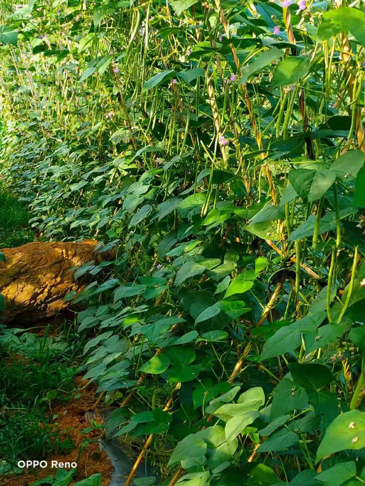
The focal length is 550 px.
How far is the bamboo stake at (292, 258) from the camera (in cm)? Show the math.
Endpoints: (266, 242), (319, 276)
Real size ~ 13.6 cm
Size in pixels = sqrt((319 - 266)**2 + (276 - 242)**2) = 63 px
Distance from the camera = focal length * real size / size in pixels = 550 * 13.6 / 63 = 118.7 cm
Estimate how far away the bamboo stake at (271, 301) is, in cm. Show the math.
Endpoints: (281, 282), (259, 326)
Real size ~ 11.4 cm
Size in pixels = sqrt((281 - 259)**2 + (326 - 282)**2) = 49 px
Distance from the camera = focal length * real size / size in pixels = 550 * 11.4 / 49 = 128.0 cm
